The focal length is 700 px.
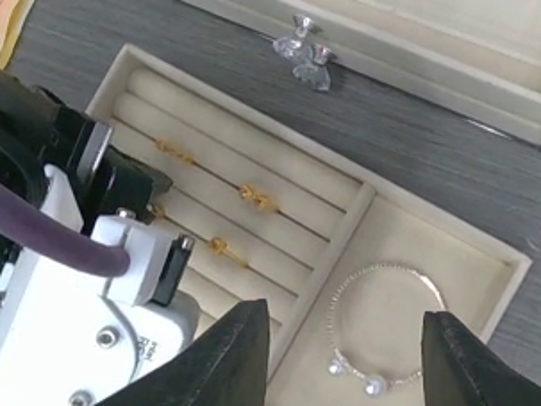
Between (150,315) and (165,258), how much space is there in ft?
0.056

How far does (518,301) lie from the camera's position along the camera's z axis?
31.7cm

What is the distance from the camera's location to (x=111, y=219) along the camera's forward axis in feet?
0.681

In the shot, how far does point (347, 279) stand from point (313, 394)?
0.058m

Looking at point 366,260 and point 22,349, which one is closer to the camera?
point 22,349

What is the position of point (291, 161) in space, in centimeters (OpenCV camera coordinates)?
(1.1, -2.0, 34.7)

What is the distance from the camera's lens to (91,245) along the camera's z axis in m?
0.179

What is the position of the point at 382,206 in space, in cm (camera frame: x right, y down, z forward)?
(5.6, 0.2, 34.1)

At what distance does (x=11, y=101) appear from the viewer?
0.254 meters

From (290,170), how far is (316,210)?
0.024 m

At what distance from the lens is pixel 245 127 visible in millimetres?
357

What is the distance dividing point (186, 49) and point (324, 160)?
109 millimetres

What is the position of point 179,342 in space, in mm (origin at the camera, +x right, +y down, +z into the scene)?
(-25, 39, 198)

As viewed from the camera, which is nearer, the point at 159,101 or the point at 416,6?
the point at 416,6

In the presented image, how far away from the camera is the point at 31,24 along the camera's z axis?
42.2cm

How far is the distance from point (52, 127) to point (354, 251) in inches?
6.40

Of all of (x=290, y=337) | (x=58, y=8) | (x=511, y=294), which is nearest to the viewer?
(x=511, y=294)

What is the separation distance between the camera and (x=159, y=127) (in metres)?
0.370

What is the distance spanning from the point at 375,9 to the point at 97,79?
176 millimetres

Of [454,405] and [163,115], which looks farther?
[163,115]

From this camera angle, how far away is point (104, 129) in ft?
0.771

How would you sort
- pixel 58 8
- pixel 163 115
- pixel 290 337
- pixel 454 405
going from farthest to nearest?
pixel 58 8
pixel 163 115
pixel 290 337
pixel 454 405

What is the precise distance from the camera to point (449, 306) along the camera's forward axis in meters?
0.323
